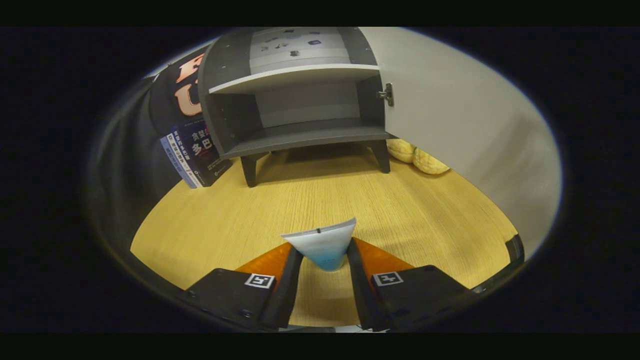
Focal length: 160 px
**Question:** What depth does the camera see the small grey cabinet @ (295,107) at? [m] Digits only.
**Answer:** 0.391

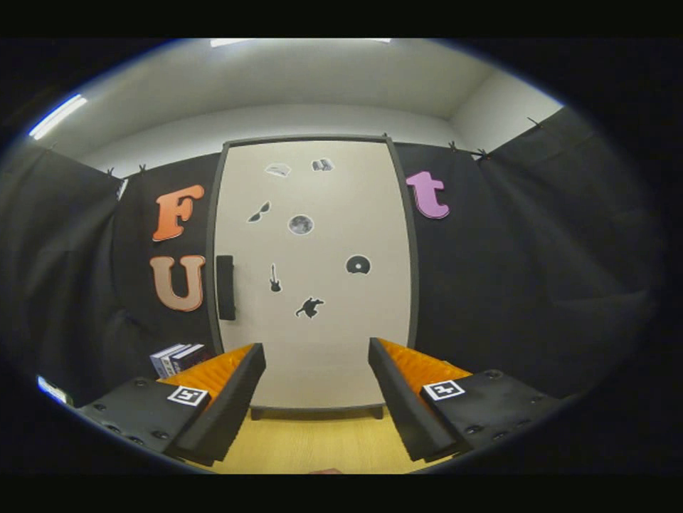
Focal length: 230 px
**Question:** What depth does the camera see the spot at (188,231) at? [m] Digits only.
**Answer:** 0.803

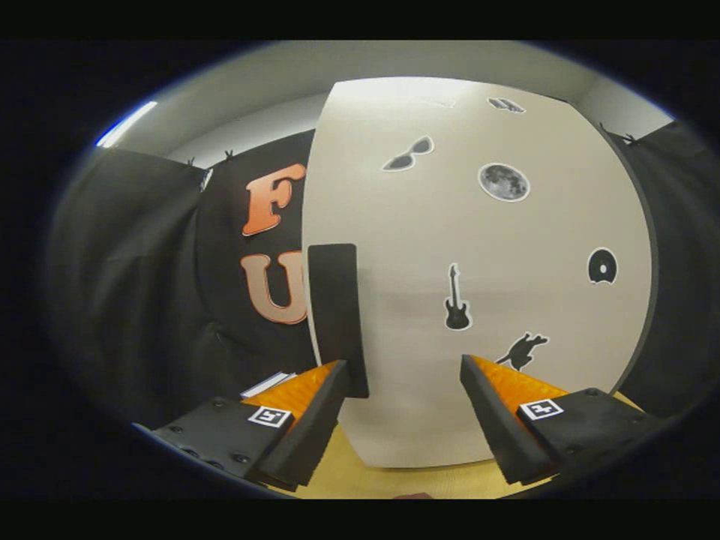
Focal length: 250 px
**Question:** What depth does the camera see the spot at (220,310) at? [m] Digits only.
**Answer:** 0.827

